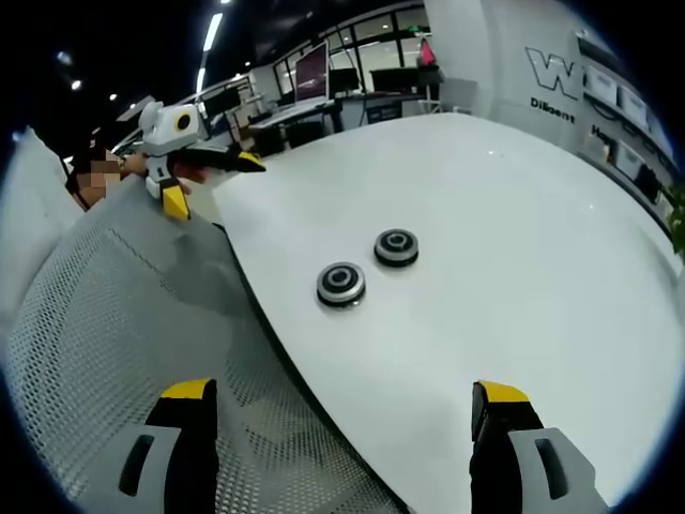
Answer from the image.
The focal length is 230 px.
Estimate depth: the surface at 467,402. (in inches)
The surface at 467,402 sits about 4.9 inches away.
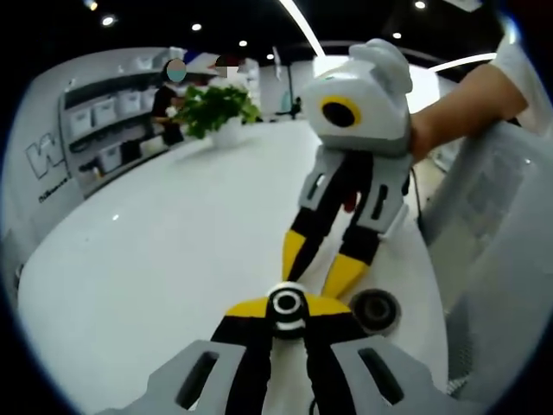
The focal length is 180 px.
Estimate depth: the surface at 379,314. (in inches)
The surface at 379,314 sits about 4.0 inches away.
